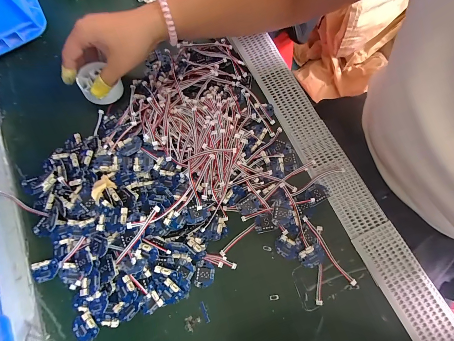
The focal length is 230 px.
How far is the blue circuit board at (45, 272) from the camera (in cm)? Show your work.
Edge pixels: (32, 274), (60, 267)
Physical size ≈ 3.4 cm
Apparent size = sqrt((60 - 32)^2 + (274 - 267)^2) = 29 px
Distance from the camera = focal length * physical size / apparent size = 230 * 3.4 / 29 = 27.0 cm
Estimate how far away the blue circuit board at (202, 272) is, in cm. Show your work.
Edge pixels: (203, 260), (203, 287)
Physical size ≈ 3.2 cm
Apparent size = 287 - 260 = 27 px
Distance from the camera = focal length * physical size / apparent size = 230 * 3.2 / 27 = 27.3 cm
